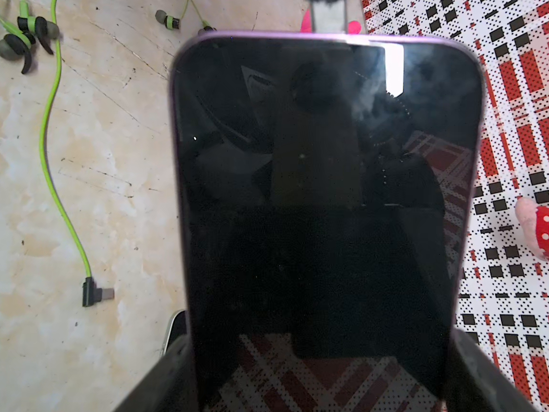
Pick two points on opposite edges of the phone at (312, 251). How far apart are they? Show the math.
True span ≈ 7.0 cm
Opposite edges: (183, 251), (462, 251)
Apparent span = 462 - 183 = 279 px
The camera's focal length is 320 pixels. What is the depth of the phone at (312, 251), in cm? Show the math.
Depth = focal length · true span / apparent span = 320 · 7.0 / 279 = 8.0 cm
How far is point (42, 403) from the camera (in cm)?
22.0
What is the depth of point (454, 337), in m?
0.090
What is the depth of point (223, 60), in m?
0.073
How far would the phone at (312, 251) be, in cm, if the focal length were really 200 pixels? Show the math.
Depth = focal length · true span / apparent span = 200 · 7.0 / 279 = 5.0 cm
